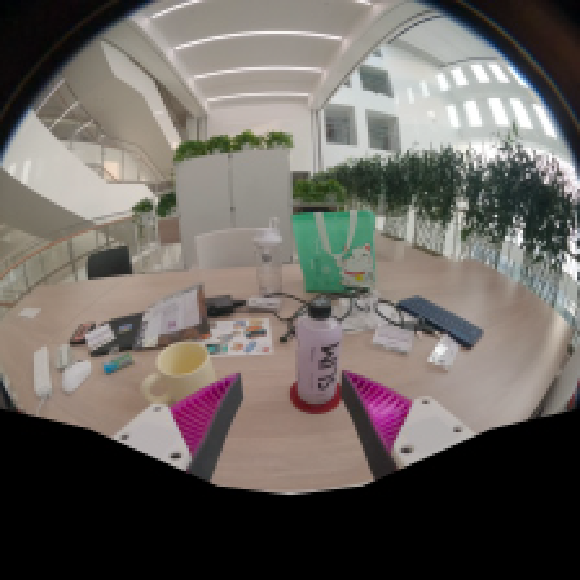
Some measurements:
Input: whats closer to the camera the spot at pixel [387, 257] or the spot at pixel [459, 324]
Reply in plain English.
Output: When the spot at pixel [387, 257] and the spot at pixel [459, 324] are compared by distance to the camera, the closer is the spot at pixel [459, 324].
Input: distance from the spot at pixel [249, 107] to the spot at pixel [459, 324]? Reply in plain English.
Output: The segment joining the spot at pixel [249, 107] and the spot at pixel [459, 324] has a length of 8.21 m.
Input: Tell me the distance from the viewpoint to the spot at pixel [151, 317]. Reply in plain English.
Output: Seen from the camera, the spot at pixel [151, 317] lies at a depth of 0.57 m.
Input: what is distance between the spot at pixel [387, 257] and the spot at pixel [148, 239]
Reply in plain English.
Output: The actual distance between the spot at pixel [387, 257] and the spot at pixel [148, 239] is close to 3.85 m.
